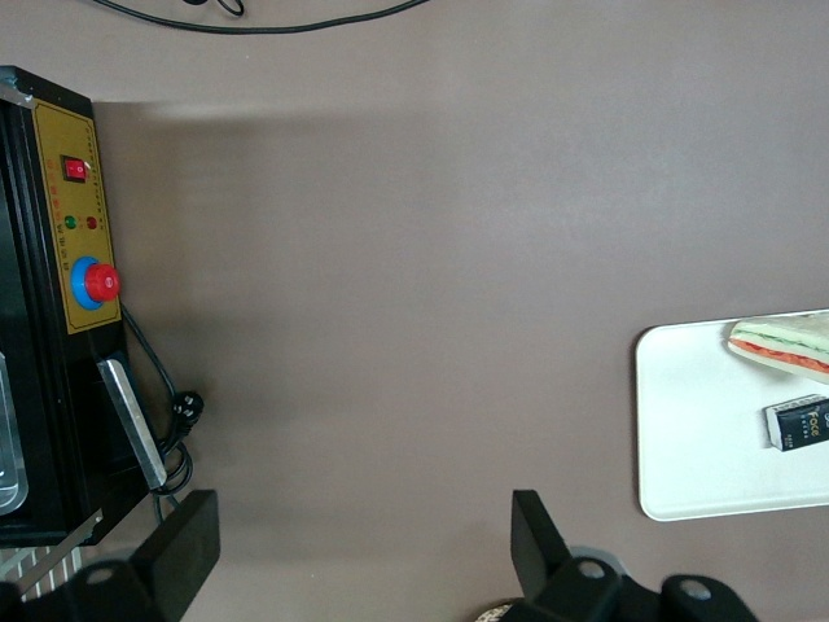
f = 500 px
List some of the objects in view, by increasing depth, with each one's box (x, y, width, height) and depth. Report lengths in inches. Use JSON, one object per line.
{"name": "sandwich", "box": [728, 312, 101, 72], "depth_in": 20.7}
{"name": "small black box", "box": [766, 395, 63, 56], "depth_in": 23.3}
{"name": "white tray", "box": [636, 320, 193, 201], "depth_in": 24.3}

